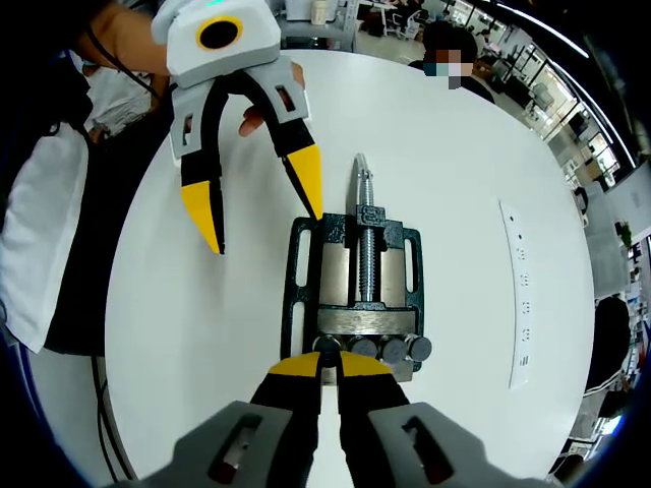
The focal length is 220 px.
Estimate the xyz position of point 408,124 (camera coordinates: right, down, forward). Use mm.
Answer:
(131, -209, 293)

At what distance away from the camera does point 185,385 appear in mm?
155

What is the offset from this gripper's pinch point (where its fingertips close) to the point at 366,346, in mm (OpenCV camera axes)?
(21, 2, 7)

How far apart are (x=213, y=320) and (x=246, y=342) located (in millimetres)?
40

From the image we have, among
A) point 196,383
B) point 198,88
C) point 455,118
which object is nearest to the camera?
point 198,88

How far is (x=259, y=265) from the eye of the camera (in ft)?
0.667

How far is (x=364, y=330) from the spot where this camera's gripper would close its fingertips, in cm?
3.5

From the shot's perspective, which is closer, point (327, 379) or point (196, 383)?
point (327, 379)

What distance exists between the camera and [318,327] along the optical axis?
151 millimetres

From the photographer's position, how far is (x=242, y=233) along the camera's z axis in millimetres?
211

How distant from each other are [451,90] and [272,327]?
649 mm

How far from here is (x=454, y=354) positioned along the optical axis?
192 millimetres

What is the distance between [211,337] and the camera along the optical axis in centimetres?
17.6

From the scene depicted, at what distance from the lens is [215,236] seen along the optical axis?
12.2cm

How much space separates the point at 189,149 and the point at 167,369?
217mm

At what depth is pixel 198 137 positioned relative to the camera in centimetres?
10.9

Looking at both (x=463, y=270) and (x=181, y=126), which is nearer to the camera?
(x=181, y=126)

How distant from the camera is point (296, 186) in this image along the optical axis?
13.4 cm

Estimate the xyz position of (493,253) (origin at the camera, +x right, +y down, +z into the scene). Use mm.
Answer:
(230, 3, 236)

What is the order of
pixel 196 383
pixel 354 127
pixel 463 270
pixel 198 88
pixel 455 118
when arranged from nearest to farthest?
pixel 198 88 → pixel 196 383 → pixel 463 270 → pixel 354 127 → pixel 455 118

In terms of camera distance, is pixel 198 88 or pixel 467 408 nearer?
pixel 198 88

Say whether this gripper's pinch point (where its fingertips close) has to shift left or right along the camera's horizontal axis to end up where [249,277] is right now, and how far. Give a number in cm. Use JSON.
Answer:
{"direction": "left", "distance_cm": 8.1}

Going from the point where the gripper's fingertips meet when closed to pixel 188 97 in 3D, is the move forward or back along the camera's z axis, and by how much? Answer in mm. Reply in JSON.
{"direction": "back", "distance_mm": 25}

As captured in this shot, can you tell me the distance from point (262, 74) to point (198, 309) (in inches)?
8.52

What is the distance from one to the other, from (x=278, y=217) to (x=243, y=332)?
0.403ft

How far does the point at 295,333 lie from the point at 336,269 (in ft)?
0.232

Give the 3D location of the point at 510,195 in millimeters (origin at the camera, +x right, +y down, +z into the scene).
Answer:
(329, -101, 278)
